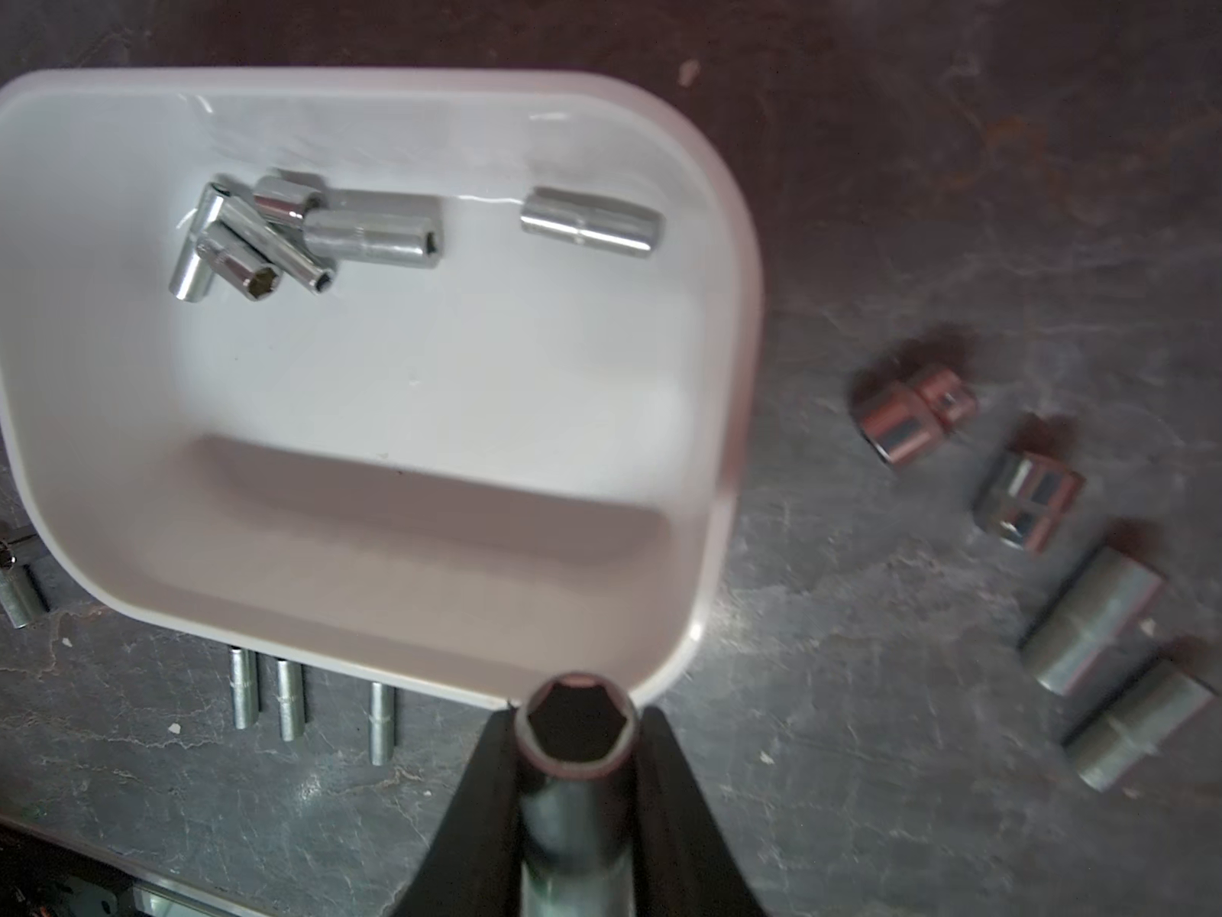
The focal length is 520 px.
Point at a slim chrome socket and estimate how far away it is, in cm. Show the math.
Pixel: (591, 221)
Edges: (522, 205), (659, 235)
Size in pixels = √((659 - 522)² + (235 - 205)²) = 140 px
True size ≈ 4.9 cm
Distance = focal length × true size / size in pixels = 520 × 4.9 / 140 = 18.2 cm
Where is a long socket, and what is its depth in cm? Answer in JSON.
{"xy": [240, 695], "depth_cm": 26.7}
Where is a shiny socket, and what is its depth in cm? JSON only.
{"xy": [1115, 587], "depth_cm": 16.3}
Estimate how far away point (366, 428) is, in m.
0.221
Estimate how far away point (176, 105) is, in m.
0.146
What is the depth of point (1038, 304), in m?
0.162
